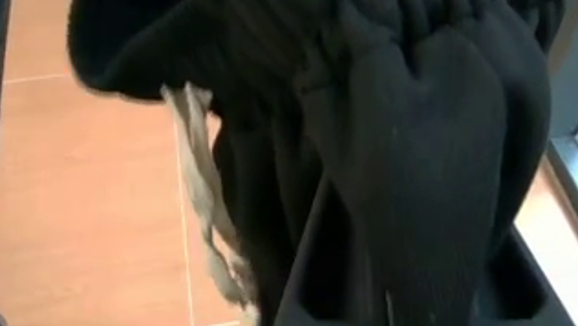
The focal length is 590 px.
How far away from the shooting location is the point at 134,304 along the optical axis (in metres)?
1.321

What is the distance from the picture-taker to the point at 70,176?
1.533 metres

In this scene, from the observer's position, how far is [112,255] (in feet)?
4.573

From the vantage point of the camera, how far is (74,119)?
1646 mm

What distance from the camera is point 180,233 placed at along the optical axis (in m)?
1.425

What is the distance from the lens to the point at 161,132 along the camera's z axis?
62.94 inches

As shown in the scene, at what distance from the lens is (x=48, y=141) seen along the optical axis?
160.9 cm

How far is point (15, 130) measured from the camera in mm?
1633

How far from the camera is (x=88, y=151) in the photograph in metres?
1.578
